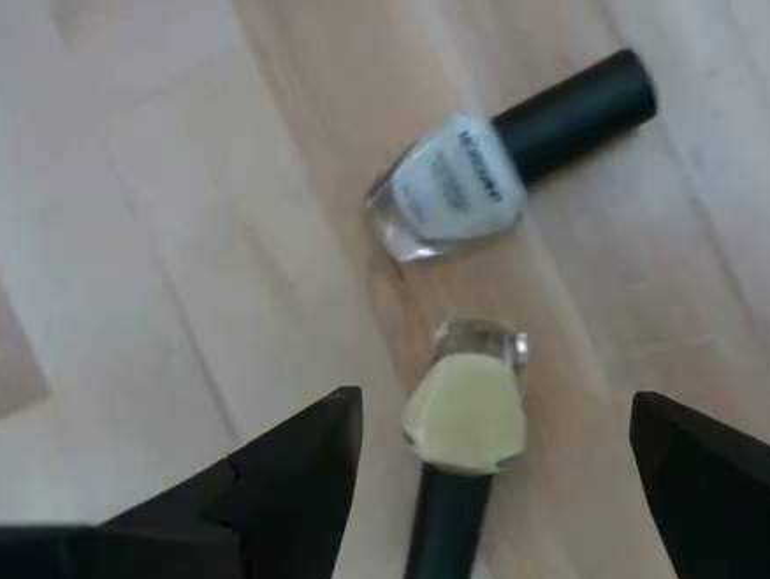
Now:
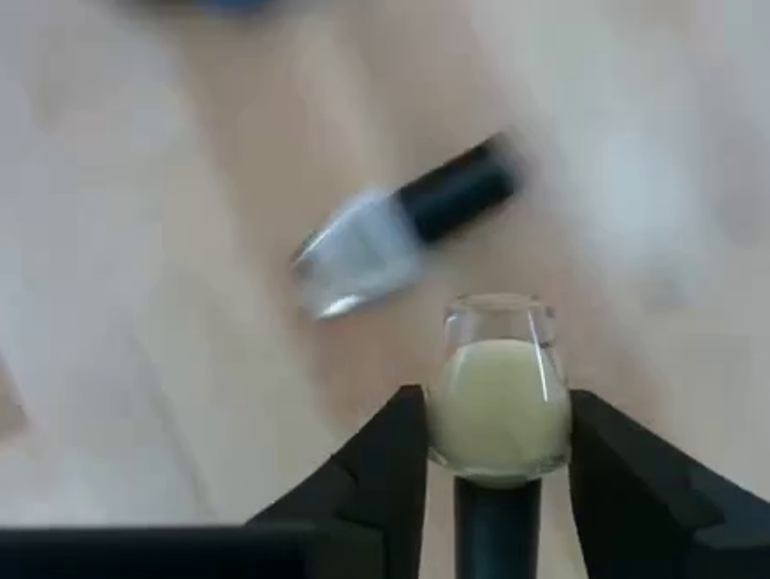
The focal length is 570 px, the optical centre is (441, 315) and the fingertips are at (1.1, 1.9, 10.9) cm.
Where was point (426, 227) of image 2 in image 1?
[530, 161]
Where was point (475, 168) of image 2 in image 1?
[614, 79]
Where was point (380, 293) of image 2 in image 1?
[471, 238]
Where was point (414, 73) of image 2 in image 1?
out of view
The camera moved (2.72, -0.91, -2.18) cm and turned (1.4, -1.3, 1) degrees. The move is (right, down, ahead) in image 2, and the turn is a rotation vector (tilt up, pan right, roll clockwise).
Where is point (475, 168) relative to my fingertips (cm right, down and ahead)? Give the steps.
Same point in image 1: (614, 79)
Lens distortion: small
With the camera's turn undone = (614, 79) rotated by (-1.4, 1.3, -1) degrees = (622, 90)
Shift in x = 622 − 475 = 147 px
Pixels from centre = 622 − 441 = 181 px
Depth = (focal length × move right − pixels from centre × move ahead) / shift = (570 × 2.72 − 181 × (-2.18)) / 147 = (1550.4 − (-394.58)) / 147 = 1944.98 / 147 = 13.2 cm
Right of the camera = (x − centre x) × depth / focal length = (475 − 441) × 13.2 / 570 = 0.8 cm
Down from the camera = (y − centre y) × depth / focal length = (168 − 315) × 13.2 / 570 = -3.4 cm
Offset = (right, down, depth) − fingertips = (0.8, -3.4, 13.2) − (1.1, 1.9, 10.9) = (-0.3, -5.3, 2.3) cm
Between the fingers? no
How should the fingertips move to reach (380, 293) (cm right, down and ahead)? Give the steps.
Same point in image 1: (471, 238)
Lens distortion: small
With the camera's turn undone = (471, 238) rotated by (-1.4, 1.3, -1) degrees = (483, 251)
Shift in x = 483 − 380 = 103 px
Pixels from centre = 483 − 441 = 42 px
Depth = (focal length × move right − pixels from centre × move ahead) / shift = (570 × 2.72 − 42 × (-2.18)) / 103 = (1550.4 − (-91.56)) / 103 = 1641.96 / 103 = 15.9 cm
Right of the camera = (x − centre x) × depth / focal length = (380 − 441) × 15.9 / 570 = -1.7 cm
Down from the camera = (y − centre y) × depth / focal length = (293 − 315) × 15.9 / 570 = -0.6 cm
Offset = (right, down, depth) − fingertips = (-1.7, -0.6, 15.9) − (1.1, 1.9, 10.9) = (-2.8, -2.5, 5.0) cm
Between the fingers? no
